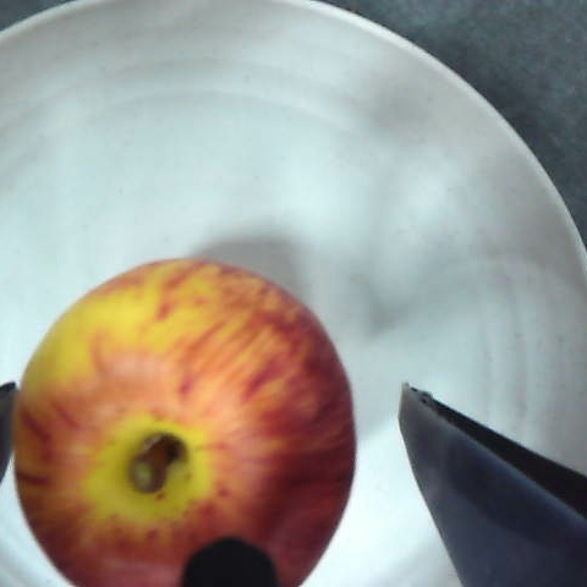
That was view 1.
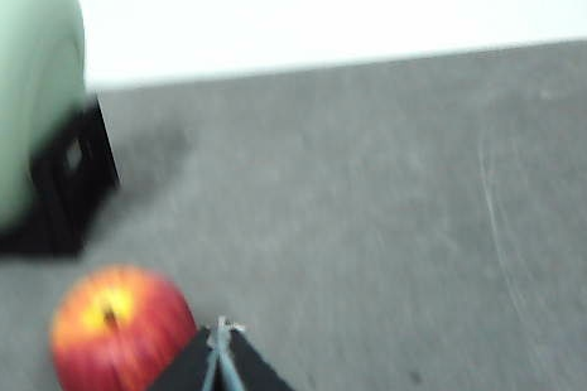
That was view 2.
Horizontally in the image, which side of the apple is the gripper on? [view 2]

right

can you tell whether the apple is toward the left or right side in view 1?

left

